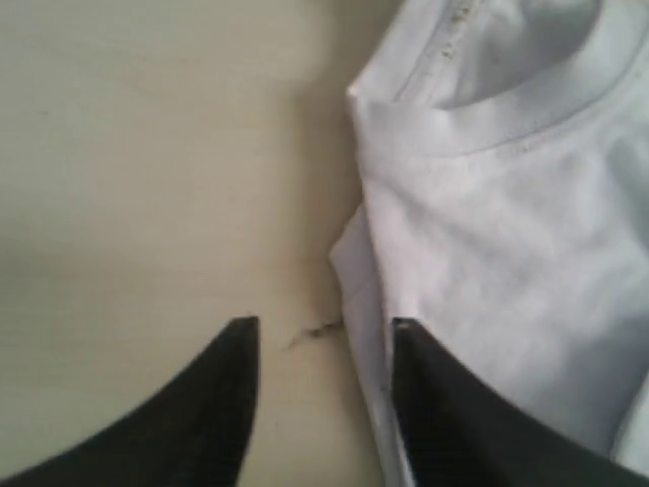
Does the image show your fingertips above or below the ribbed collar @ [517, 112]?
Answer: In the image, the fingertips are below the ribbed collar @ [517, 112].
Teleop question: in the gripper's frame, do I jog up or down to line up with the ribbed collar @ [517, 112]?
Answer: Shift up.
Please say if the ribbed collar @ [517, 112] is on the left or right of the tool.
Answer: My answer: right.
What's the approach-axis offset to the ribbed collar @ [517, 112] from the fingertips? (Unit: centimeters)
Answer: 8.8 cm forward.
